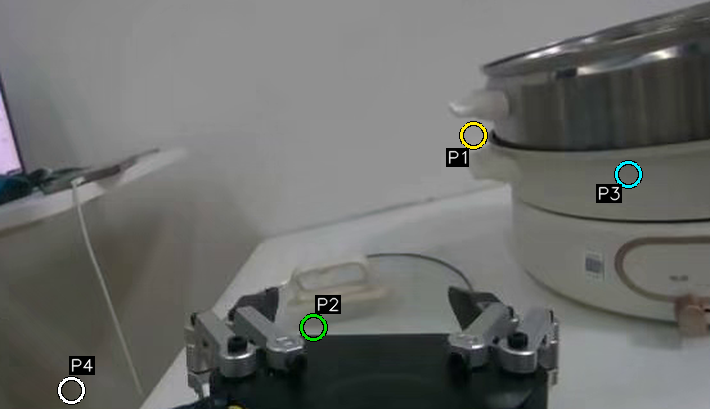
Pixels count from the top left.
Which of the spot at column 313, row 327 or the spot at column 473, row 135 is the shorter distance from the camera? the spot at column 313, row 327
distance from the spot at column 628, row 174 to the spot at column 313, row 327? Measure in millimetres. approx. 325 millimetres
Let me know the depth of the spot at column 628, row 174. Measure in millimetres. approx. 303 millimetres
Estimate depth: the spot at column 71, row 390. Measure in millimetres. approx. 989 millimetres
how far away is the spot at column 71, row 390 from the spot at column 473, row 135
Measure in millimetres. approx. 1079 millimetres
